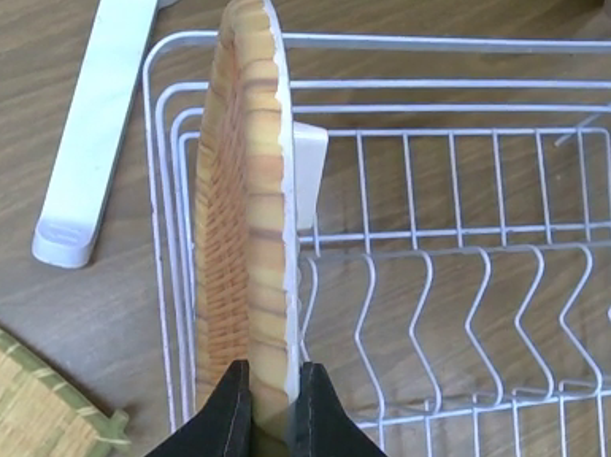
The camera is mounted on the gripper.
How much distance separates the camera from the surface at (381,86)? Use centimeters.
It's about 40.0 centimeters away.

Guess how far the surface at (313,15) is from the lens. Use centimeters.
40.1 centimeters or so.

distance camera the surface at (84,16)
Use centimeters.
37.1 centimeters or so.

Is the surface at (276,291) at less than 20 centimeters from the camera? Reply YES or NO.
YES

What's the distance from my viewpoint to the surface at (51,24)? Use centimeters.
Around 36.7 centimeters.

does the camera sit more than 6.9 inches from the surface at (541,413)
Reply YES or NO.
YES

